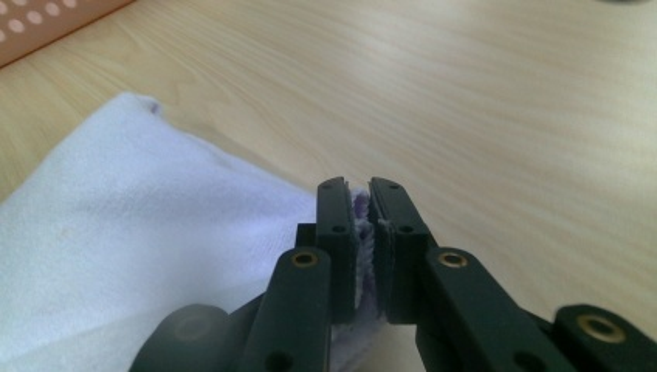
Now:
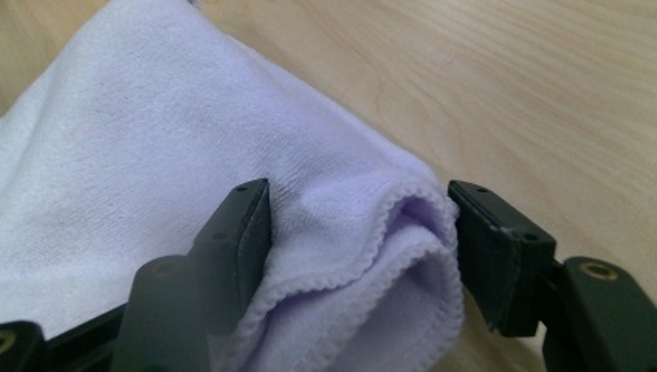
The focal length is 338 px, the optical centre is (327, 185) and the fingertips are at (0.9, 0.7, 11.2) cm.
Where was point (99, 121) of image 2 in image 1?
[86, 218]
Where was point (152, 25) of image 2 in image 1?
[126, 135]
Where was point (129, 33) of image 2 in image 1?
[106, 143]
